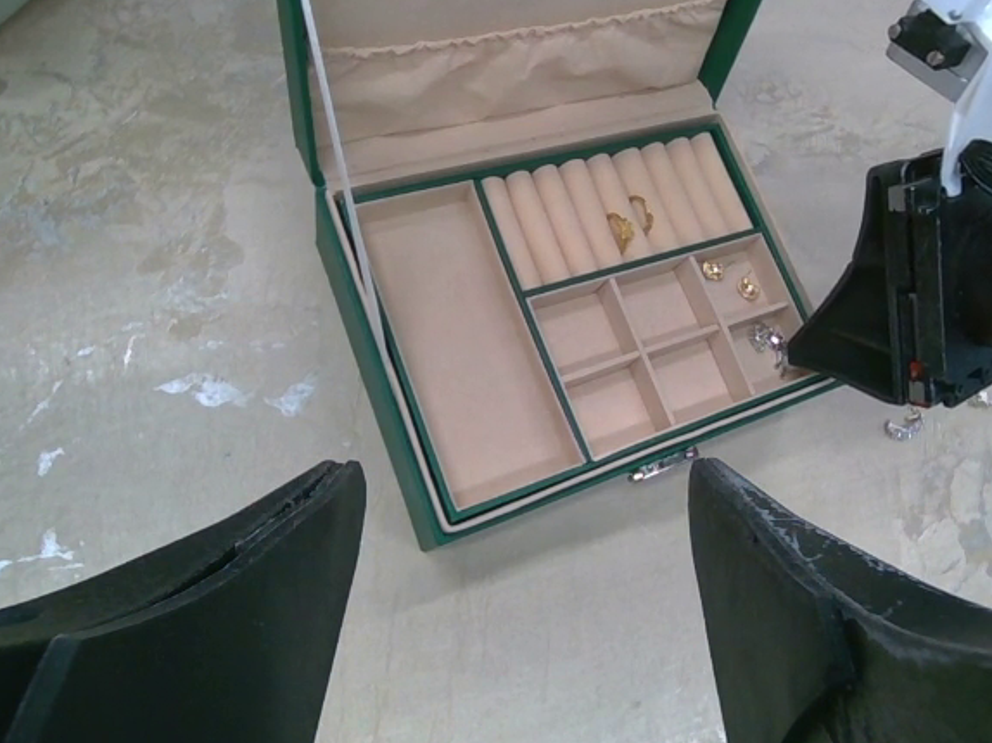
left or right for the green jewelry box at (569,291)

Right.

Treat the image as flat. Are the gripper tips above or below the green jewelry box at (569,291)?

Below.

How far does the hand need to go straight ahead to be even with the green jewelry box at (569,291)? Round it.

About 18 cm.

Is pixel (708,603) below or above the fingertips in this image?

Below.

